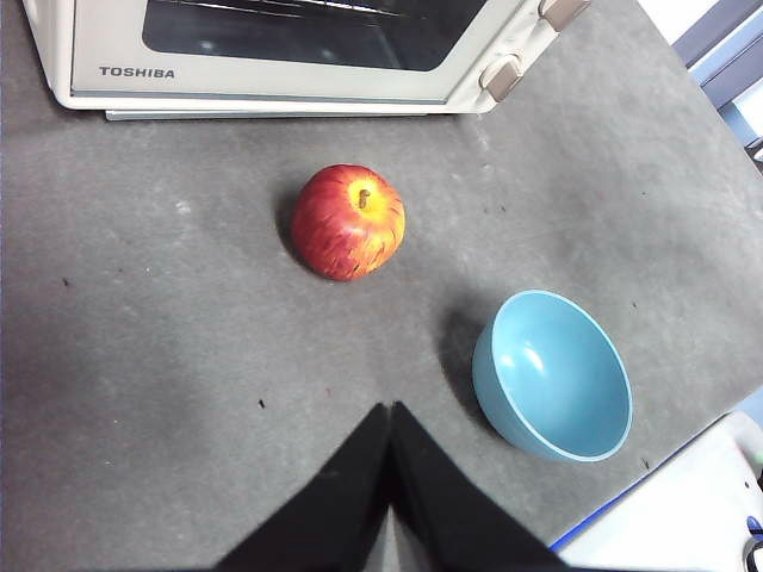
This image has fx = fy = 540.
> how far left-right is the apple relative to the hand
No need to be exact.
0.03 m left.
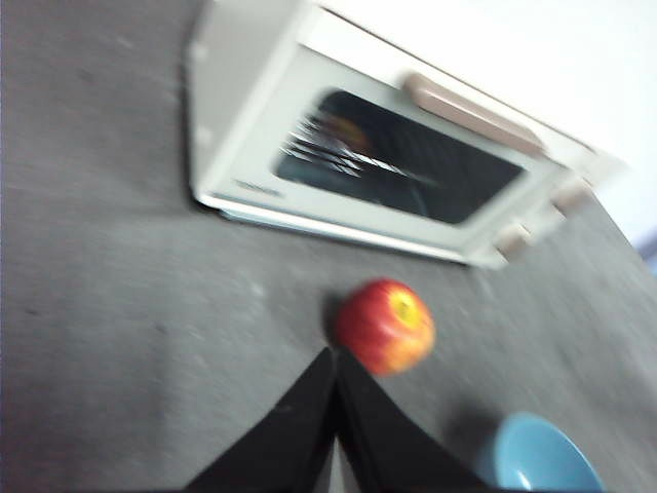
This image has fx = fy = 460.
> how far left-right is the apple relative to the hand
No need to be exact.
0.04 m right.
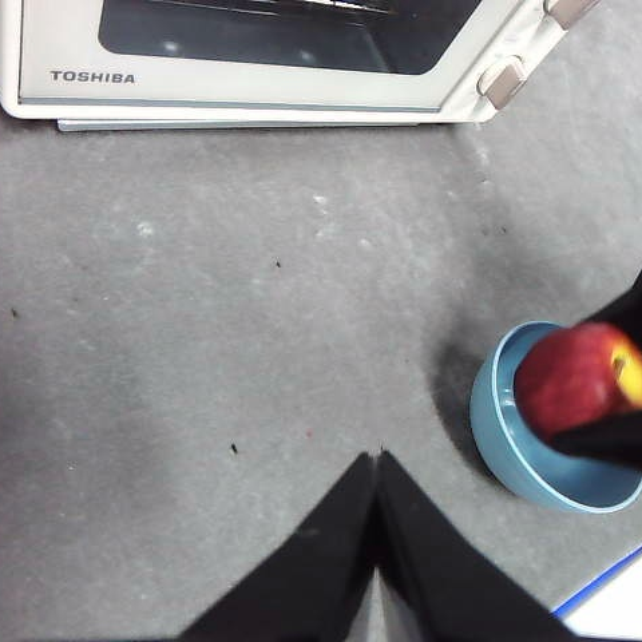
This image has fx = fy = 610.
> how far left-right is the bowl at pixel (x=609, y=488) relative to the hand
No need to be exact.
0.14 m right.
